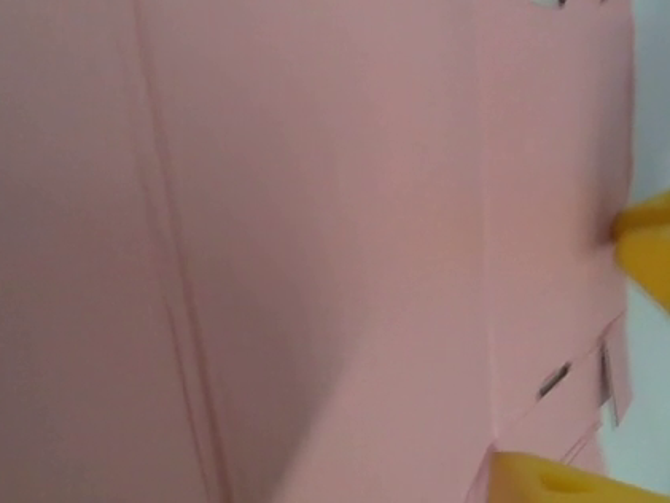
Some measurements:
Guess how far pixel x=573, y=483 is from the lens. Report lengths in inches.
3.1 in.
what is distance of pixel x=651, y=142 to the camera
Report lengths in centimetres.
32.1 cm.
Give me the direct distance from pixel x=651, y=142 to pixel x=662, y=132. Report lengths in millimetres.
19 mm.
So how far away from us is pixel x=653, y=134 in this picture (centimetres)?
32.2 cm.
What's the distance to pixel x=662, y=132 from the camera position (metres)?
0.333 m.
